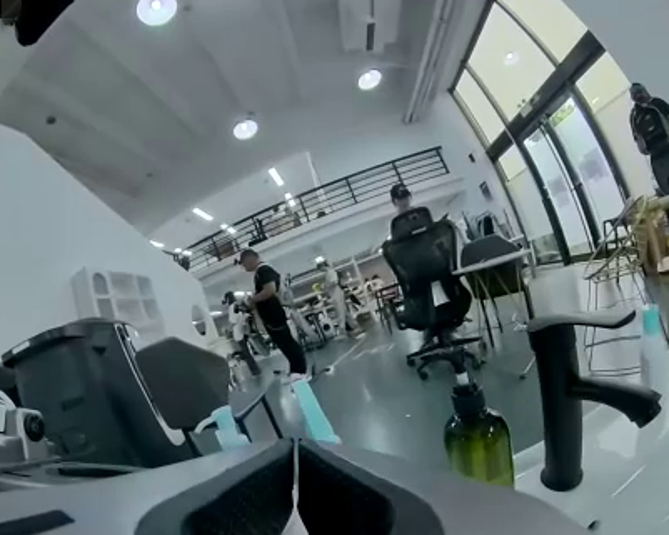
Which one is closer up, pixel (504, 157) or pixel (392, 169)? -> Pixel (504, 157).
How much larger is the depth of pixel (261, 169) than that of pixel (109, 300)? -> 3.96 m.
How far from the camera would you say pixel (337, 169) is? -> 6.10 m.
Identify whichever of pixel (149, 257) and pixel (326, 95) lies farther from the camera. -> Pixel (326, 95).
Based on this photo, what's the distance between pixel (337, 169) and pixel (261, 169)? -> 1.83 m.
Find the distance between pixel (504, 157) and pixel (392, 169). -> 2.45 m.
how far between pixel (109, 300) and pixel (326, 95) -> 6.02 m.
